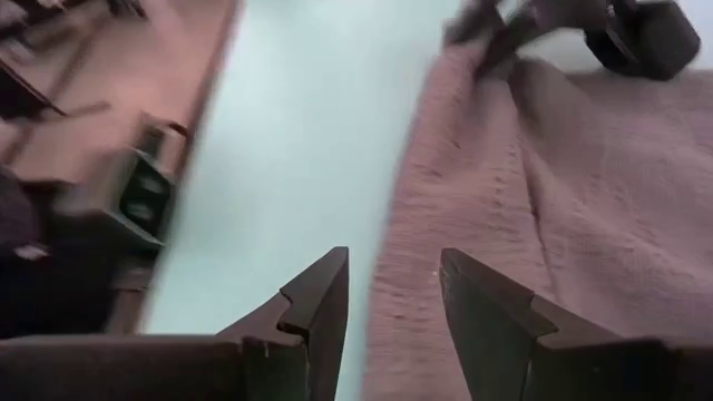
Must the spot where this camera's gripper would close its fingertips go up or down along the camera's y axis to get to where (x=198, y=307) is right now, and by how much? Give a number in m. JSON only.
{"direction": "down", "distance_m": 0.042}

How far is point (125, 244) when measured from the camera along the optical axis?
0.666 feet

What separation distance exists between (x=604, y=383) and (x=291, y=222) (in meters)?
0.20

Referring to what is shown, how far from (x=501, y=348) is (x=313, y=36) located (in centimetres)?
36.1

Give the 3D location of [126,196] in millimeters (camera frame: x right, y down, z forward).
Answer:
(-124, -3, 192)

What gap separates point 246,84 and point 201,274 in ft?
0.62

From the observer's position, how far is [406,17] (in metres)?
0.36

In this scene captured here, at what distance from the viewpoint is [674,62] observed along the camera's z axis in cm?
22.6

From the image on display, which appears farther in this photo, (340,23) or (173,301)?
(340,23)

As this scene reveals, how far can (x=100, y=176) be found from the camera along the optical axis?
0.19 meters

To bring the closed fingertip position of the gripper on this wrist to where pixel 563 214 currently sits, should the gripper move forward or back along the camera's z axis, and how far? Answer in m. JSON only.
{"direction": "forward", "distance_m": 0.086}

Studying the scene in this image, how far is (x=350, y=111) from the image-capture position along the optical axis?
11.46 inches

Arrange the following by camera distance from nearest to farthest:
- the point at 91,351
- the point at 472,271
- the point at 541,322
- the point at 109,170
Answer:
the point at 91,351, the point at 541,322, the point at 472,271, the point at 109,170

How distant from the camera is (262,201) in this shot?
0.810 feet

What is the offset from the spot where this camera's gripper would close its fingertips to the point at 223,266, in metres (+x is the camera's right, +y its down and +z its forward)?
(-0.092, 0.021, 0.110)

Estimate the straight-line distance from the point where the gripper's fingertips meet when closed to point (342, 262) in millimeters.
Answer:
22

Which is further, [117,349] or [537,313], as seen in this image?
[537,313]

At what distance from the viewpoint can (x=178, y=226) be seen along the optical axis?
0.783ft

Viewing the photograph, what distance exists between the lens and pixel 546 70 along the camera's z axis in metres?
0.25

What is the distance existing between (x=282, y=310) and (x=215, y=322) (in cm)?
15.2

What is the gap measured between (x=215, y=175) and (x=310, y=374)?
230mm

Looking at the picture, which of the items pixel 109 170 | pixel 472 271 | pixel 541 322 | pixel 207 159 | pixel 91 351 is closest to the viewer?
pixel 91 351

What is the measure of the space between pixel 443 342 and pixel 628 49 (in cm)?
21.6

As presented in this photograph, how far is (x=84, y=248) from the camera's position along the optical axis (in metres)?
0.21

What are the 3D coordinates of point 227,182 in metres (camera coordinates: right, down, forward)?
(-0.094, -0.014, 0.261)

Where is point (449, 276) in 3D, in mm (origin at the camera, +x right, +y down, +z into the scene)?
(24, 20, 95)

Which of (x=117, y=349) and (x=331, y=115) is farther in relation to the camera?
(x=331, y=115)
